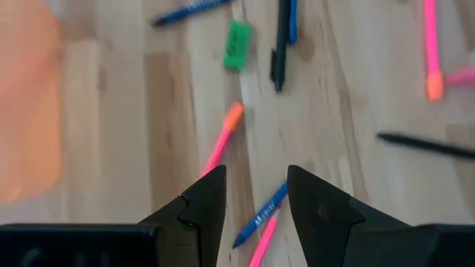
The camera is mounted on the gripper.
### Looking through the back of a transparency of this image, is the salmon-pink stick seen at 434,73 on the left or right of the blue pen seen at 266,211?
Left.

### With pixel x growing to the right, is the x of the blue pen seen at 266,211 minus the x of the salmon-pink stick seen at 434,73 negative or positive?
Negative.

